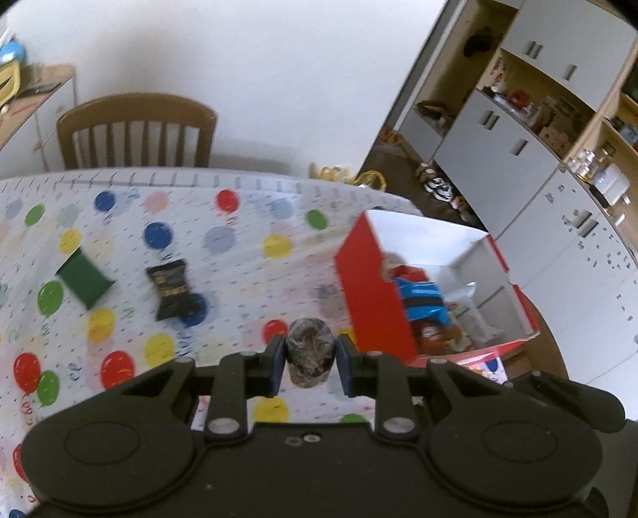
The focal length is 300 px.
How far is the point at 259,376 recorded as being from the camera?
0.100 metres

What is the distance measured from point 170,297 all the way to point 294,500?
12.39 inches

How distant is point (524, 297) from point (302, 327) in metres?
0.443

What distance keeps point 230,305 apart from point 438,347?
27.2 cm

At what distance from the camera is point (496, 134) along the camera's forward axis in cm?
172.4

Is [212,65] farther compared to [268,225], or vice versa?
[212,65]

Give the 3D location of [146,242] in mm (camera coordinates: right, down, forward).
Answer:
(-235, -41, 369)

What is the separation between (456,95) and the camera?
7.616ft

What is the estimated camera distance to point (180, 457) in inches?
1.86

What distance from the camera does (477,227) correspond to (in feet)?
6.932

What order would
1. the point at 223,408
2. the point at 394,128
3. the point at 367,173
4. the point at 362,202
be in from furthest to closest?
the point at 394,128 > the point at 367,173 > the point at 362,202 > the point at 223,408

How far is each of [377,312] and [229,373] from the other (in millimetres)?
276

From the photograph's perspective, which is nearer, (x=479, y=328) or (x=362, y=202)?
(x=479, y=328)

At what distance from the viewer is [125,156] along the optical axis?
0.668 metres

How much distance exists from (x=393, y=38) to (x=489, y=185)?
4.771 ft

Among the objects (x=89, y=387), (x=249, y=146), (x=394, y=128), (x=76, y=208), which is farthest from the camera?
(x=394, y=128)

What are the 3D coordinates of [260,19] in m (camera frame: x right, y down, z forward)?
(-0.175, -0.831, 0.704)

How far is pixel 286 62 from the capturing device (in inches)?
34.21

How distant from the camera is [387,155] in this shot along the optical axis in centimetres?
250.8

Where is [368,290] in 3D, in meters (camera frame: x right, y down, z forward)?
(0.068, 0.023, 0.365)

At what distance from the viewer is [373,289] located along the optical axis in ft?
1.165

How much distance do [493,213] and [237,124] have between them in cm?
181.8

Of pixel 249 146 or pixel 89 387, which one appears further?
pixel 249 146
